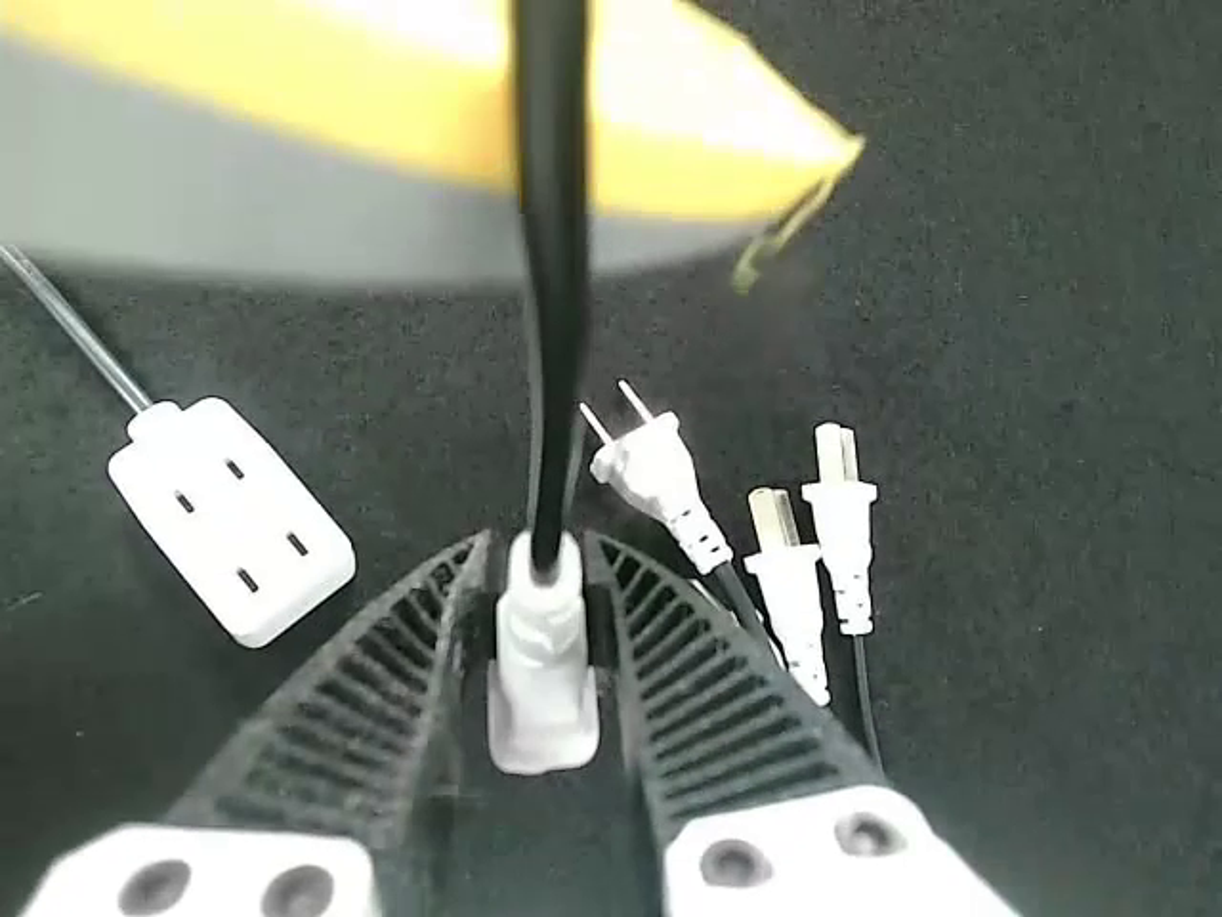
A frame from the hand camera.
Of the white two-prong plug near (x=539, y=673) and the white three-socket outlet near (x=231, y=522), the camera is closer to the white two-prong plug.
